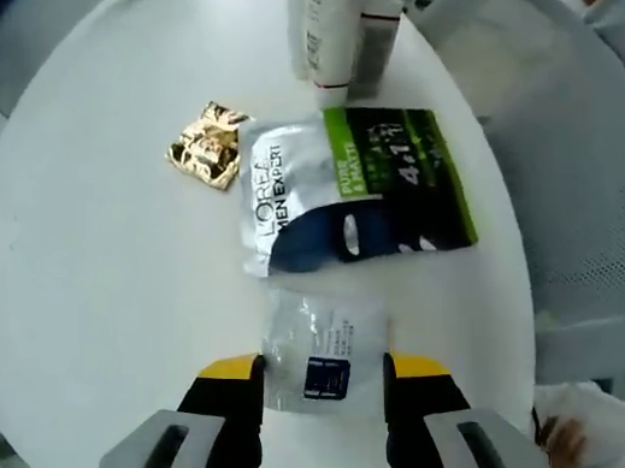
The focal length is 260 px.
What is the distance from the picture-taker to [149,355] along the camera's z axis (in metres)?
0.136

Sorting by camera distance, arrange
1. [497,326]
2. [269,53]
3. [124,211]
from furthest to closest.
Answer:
1. [269,53]
2. [124,211]
3. [497,326]

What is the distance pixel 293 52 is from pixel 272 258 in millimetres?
169

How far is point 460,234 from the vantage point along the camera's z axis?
156 mm

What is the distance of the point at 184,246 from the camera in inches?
6.16

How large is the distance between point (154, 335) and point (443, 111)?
0.290 metres

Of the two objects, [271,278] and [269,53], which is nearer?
[271,278]

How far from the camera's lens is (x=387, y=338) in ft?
0.411

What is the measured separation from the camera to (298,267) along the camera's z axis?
0.491 feet

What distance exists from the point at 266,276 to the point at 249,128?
0.110 m

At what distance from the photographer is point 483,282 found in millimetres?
148

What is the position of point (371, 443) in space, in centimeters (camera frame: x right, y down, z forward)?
(3.8, 13.5, 12.1)

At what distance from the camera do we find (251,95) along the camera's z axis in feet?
0.621

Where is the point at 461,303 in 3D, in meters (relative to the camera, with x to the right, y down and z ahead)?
(0.100, 0.045, 0.145)

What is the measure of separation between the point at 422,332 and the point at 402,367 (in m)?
0.069

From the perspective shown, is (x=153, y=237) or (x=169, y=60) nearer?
(x=153, y=237)

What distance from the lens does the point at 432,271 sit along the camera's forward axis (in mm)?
151
